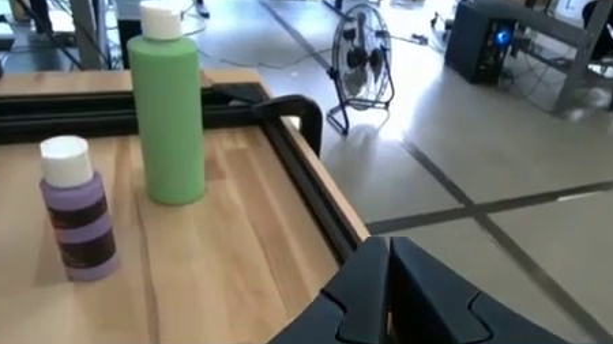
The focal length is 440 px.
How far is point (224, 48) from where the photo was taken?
126.39 inches

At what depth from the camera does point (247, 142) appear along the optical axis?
1.646 feet

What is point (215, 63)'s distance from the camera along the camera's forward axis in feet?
9.689

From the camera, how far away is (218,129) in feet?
1.706

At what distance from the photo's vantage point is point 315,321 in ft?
0.214

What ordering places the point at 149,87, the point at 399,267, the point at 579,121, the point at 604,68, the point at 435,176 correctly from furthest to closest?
the point at 604,68 > the point at 579,121 > the point at 435,176 > the point at 149,87 > the point at 399,267

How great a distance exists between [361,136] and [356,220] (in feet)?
6.544

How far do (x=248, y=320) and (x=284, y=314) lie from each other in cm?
2.4

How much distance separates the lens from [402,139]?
2357 mm

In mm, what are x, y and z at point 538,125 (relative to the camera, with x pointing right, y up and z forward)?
(1466, 294, 2658)

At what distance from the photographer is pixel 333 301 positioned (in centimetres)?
7.2

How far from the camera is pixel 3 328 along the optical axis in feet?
0.937

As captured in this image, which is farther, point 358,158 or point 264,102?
point 358,158

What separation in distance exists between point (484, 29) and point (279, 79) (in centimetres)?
146.1

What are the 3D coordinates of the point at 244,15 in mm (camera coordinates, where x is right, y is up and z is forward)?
(-519, 1341, 3905)

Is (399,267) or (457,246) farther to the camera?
(457,246)

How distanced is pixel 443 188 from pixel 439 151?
1.163 ft

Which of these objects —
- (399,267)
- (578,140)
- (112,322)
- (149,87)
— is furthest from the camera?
(578,140)

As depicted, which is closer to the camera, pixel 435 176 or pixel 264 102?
pixel 264 102

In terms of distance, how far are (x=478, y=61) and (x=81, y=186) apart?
3211mm

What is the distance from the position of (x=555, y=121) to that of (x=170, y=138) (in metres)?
2.950

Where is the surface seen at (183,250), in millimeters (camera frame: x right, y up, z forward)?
(-94, -61, 353)

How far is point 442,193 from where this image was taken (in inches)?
77.14
